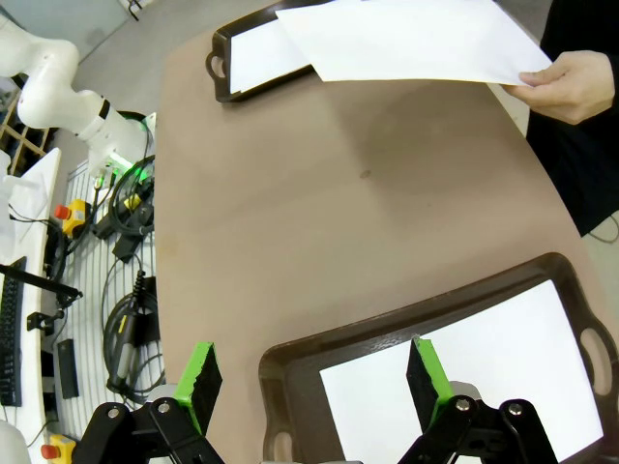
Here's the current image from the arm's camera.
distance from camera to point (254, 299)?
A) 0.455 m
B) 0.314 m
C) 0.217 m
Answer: A
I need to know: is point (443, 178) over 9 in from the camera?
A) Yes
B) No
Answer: A
